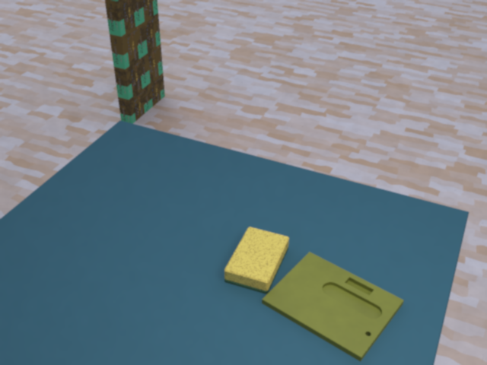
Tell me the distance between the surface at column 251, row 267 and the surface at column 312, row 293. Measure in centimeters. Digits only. 9.7
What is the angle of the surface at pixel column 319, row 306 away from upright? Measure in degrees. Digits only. 90
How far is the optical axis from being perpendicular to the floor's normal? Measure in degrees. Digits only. 37
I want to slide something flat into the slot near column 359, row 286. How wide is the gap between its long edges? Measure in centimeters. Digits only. 1.4
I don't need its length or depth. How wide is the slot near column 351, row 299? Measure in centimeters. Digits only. 2.8
